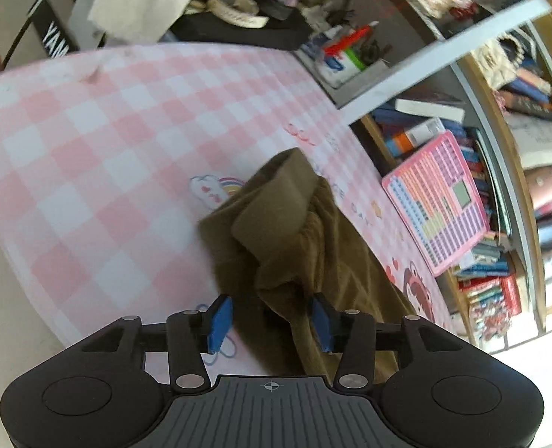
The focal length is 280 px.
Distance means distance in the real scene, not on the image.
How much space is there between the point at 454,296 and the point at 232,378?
0.834 meters

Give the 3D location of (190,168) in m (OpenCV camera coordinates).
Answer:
(-0.065, -0.043, 0.203)

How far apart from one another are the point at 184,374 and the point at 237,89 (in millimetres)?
312

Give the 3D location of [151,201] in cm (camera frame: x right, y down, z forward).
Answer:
(-8.0, -1.5, 16.8)

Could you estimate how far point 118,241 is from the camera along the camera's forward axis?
0.462ft

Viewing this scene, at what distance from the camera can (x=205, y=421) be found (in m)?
0.045

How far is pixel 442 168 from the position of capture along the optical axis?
1.776 feet

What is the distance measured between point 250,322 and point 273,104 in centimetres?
28.2

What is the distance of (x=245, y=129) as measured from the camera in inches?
10.91

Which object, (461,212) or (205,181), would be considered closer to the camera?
(205,181)

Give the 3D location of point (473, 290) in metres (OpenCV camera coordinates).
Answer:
(0.687, 0.226, 0.772)

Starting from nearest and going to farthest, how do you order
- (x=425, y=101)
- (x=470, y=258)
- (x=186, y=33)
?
(x=186, y=33) → (x=425, y=101) → (x=470, y=258)

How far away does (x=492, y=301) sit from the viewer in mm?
684

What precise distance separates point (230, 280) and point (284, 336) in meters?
0.059

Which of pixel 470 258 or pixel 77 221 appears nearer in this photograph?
pixel 77 221

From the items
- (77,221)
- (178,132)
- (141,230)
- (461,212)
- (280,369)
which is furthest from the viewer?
(461,212)

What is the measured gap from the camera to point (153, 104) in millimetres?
198

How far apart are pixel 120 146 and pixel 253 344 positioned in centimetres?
16.3

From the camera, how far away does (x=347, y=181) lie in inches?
16.57

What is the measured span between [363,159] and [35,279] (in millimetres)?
561

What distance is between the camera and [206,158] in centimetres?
22.0

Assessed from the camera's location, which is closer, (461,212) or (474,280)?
(461,212)

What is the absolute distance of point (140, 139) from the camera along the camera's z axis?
0.177 meters
